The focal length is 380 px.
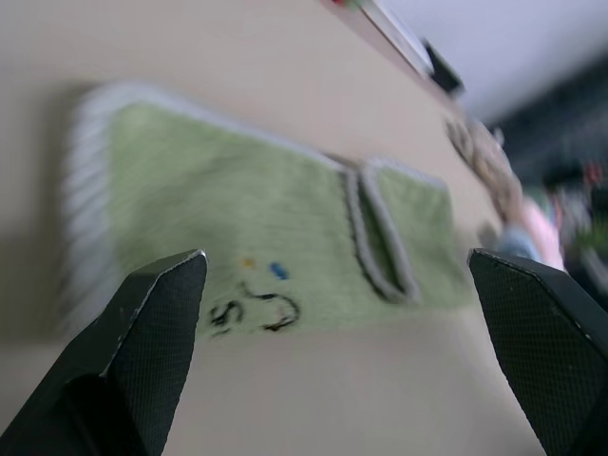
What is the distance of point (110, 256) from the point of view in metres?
0.121

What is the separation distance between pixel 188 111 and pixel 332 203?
106 mm

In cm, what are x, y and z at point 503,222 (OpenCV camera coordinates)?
(35.5, -1.2, 66.2)

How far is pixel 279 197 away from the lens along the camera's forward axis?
20.5cm

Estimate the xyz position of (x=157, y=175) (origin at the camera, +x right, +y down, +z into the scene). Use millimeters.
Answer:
(-60, -22, 152)

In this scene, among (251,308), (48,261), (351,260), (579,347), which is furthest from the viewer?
(351,260)

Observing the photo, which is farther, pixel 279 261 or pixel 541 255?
pixel 541 255

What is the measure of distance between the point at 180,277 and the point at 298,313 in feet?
0.313

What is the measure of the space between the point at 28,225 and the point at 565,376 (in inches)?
5.56

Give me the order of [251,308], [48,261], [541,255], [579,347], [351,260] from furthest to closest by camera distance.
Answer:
[541,255], [351,260], [251,308], [48,261], [579,347]

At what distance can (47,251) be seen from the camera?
0.113 metres

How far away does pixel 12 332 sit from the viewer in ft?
0.327

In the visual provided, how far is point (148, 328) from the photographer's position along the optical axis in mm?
67

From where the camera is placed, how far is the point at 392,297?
232mm

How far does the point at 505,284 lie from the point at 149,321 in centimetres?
7.6

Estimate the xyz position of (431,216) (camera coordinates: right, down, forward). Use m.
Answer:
(0.110, -0.012, 0.323)

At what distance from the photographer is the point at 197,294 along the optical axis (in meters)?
0.096

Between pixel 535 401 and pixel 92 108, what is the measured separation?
16.5 centimetres

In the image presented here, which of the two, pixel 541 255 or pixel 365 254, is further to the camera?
pixel 541 255

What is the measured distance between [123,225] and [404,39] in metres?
0.703

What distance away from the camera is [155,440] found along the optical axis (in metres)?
0.068

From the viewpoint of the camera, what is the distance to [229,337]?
14.8 centimetres

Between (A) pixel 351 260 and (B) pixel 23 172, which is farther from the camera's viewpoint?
(A) pixel 351 260
